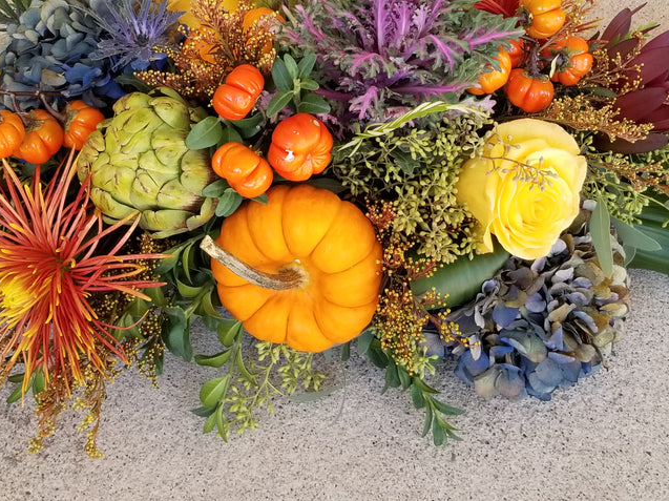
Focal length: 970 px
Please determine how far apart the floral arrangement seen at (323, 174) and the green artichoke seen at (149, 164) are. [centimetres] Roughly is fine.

My estimate is 10 centimetres.

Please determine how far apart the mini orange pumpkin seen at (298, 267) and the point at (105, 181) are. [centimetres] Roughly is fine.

My estimate is 11 centimetres.

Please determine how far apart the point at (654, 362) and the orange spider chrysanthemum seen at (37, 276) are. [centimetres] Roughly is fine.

My estimate is 36 centimetres.

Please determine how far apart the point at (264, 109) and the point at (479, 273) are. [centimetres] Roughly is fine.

My estimate is 15 centimetres.

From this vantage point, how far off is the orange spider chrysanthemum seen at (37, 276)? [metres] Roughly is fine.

Looks like 0.48 metres.

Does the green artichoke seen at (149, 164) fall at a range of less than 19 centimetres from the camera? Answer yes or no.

No

